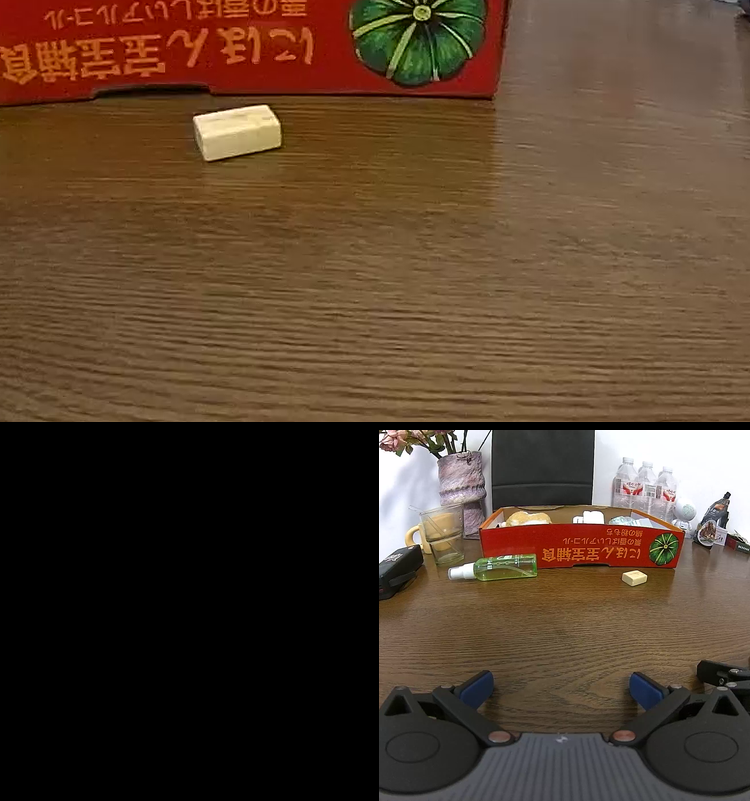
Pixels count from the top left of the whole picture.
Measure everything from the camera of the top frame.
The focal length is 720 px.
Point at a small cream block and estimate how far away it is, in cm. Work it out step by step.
Pixel: (239, 133)
Opposite edges: (195, 139), (280, 125)
Size in the image = √((280 − 195)² + (139 − 125)²) = 86 px
Real size ≈ 3.3 cm
Distance = focal length × real size / size in the image = 720 × 3.3 / 86 = 27.6 cm
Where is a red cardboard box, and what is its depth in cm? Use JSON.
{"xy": [183, 38], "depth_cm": 29.8}
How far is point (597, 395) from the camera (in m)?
0.177
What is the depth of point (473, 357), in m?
0.188
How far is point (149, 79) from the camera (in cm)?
31.1
